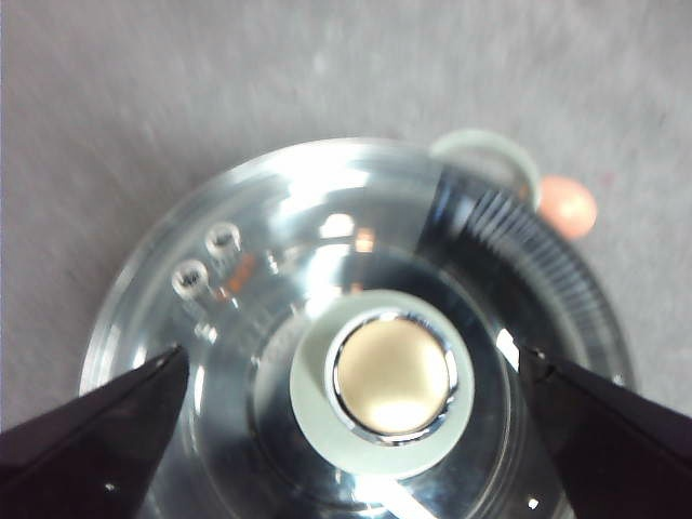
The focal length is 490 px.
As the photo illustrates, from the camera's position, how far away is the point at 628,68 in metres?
0.458

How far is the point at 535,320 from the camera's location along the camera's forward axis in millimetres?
272

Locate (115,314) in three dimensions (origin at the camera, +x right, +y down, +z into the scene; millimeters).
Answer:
(-108, 24, 223)

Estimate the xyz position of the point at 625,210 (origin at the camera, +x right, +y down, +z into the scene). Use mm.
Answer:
(227, -42, 413)

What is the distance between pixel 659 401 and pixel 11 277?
19.23 inches

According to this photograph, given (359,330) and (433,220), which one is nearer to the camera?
(359,330)

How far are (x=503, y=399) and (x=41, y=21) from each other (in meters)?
0.492

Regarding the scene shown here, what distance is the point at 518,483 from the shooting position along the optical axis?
0.912 feet

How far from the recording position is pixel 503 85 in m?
0.444

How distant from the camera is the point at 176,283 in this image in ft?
0.777

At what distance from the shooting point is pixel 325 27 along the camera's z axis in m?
0.453

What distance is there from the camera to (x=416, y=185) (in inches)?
10.45

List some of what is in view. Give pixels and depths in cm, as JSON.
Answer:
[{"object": "knob", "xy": [384, 382], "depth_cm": 17.1}]

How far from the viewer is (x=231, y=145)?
407 millimetres

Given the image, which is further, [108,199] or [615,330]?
[108,199]

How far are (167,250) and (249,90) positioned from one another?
240 millimetres

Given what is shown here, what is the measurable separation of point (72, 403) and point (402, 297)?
0.120m

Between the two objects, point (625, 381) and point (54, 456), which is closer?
point (54, 456)
